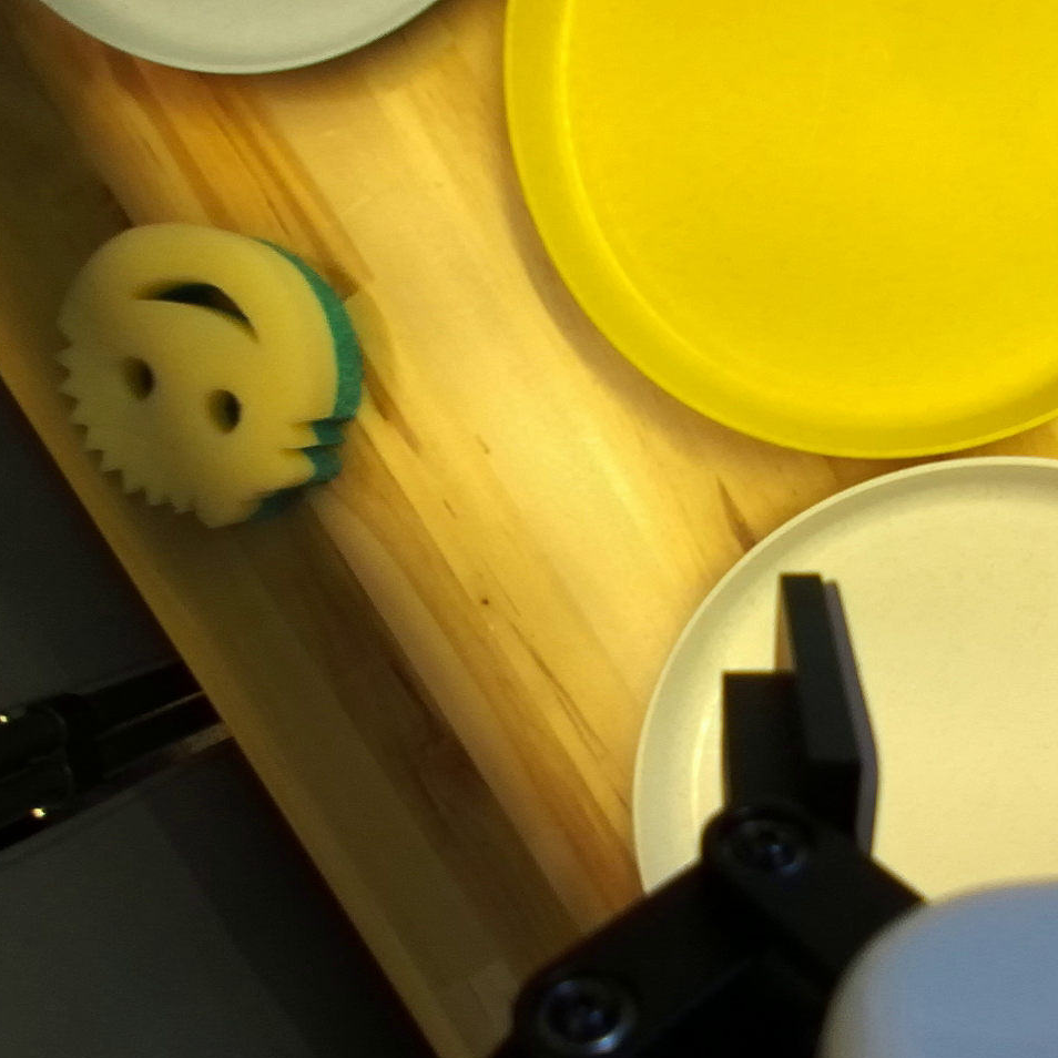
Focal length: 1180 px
1. Which edge of the photo, left or right, is the sponge farther from?
Right.
2. Does moving the yellow plate located at (x=896, y=205) to the image centre require increasing its x-coordinate?
No.
